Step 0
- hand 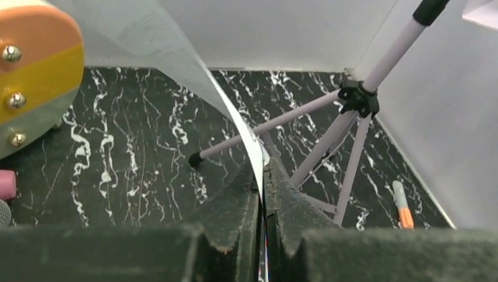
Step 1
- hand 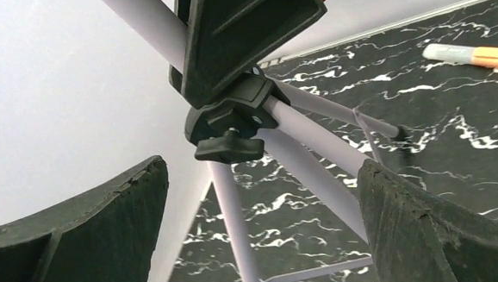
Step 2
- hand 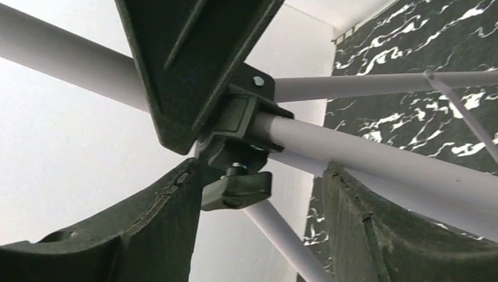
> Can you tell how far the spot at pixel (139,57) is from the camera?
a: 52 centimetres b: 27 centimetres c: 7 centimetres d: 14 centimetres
d
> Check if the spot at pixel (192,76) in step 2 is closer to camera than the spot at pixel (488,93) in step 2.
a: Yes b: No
a
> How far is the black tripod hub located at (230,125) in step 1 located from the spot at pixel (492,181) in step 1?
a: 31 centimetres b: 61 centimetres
a
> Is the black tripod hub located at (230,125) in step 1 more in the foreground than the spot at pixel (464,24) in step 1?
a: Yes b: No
a
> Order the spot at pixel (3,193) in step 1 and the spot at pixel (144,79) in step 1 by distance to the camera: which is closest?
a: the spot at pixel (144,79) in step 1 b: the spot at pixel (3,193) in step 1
b
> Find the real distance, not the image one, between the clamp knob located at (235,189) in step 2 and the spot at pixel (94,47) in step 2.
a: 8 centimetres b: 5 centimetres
a
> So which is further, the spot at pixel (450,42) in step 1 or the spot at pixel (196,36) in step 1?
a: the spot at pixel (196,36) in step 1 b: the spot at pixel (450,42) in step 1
b
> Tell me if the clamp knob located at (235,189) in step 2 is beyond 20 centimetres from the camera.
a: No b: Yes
a
